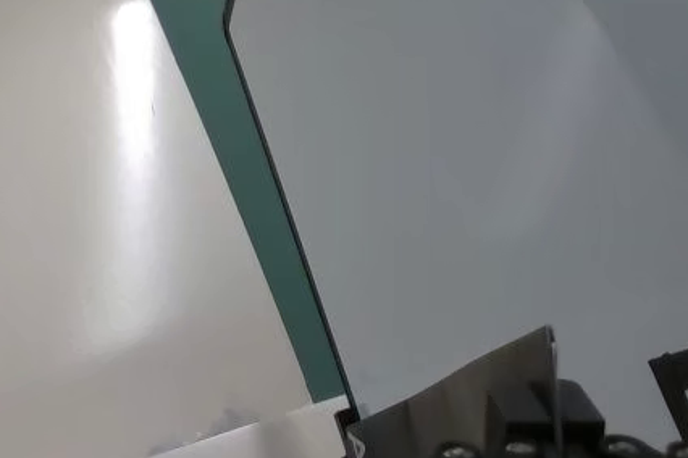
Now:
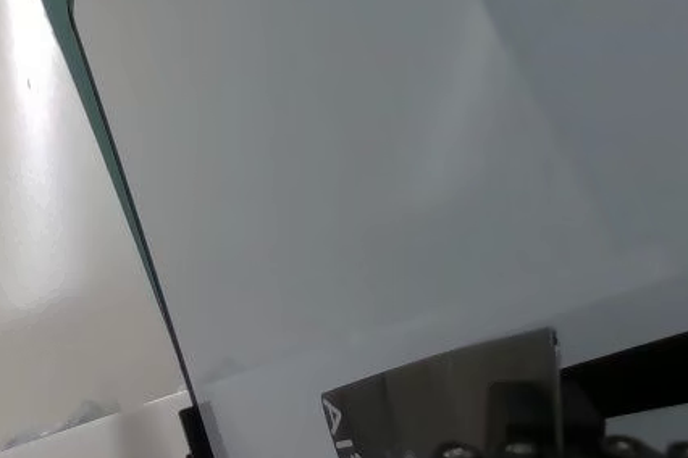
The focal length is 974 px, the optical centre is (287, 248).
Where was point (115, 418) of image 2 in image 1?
[257, 427]
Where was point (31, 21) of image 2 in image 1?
[150, 50]
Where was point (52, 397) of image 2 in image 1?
[185, 410]
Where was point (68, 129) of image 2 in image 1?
[189, 151]
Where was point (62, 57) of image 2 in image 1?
[180, 83]
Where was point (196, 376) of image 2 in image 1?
[358, 373]
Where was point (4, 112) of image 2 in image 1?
[128, 136]
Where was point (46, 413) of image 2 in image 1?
[180, 426]
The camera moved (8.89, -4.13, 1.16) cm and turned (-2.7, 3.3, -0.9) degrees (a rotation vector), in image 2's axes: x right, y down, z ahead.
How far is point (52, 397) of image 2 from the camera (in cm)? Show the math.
Match in image 1: (185, 410)
Lens distortion: small
Corrected for the turn = (185, 410) rotated by (2.7, -3.3, 0.9) degrees = (127, 362)
Parallax in x = 127 - 52 = 75 px
Pixels from centre = 127 - 287 = -160 px
Depth = (focal length * move right - pixels from centre * move ahead) / parallax = (974 * 8.89 - (-160) * 1.16) / 75 = (8658.86 - (-185.6)) / 75 = 8844.46 / 75 = 117.9 cm
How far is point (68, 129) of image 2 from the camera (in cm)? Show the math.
Match in image 1: (189, 151)
Lens distortion: small
Corrected for the turn = (189, 151) rotated by (2.7, -3.3, 0.9) degrees = (133, 101)
Parallax in x = 133 - 68 = 65 px
Pixels from centre = 133 - 287 = -154 px
Depth = (focal length * move right - pixels from centre * move ahead) / parallax = (974 * 8.89 - (-154) * 1.16) / 65 = (8658.86 - (-178.64)) / 65 = 8837.5 / 65 = 136.0 cm
